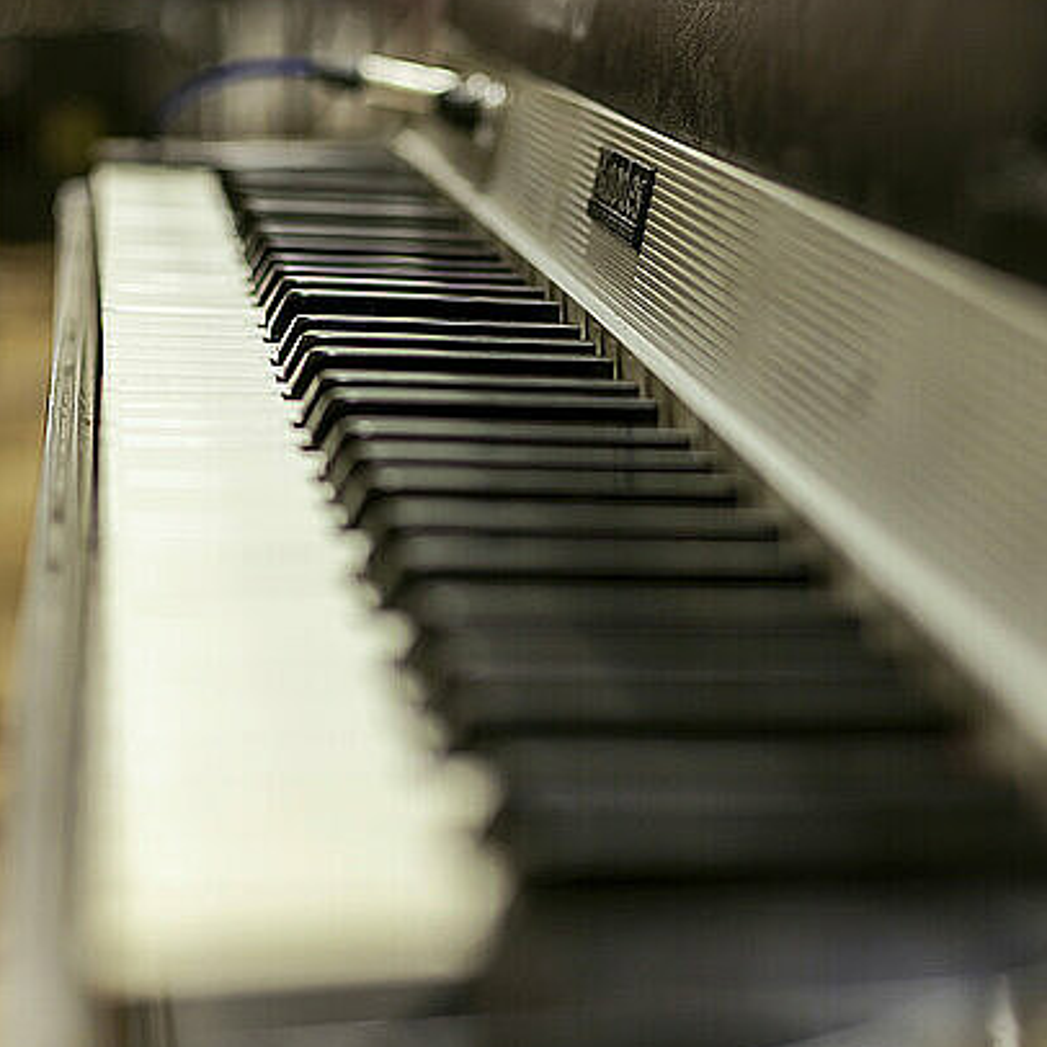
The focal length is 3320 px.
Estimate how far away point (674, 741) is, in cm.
65.8
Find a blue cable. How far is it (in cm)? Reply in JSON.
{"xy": [248, 76], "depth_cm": 162.5}
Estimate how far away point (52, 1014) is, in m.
0.574
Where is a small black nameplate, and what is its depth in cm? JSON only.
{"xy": [622, 194], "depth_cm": 100.5}
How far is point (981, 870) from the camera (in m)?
0.617
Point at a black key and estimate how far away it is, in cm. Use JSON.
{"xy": [764, 808], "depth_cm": 63.1}
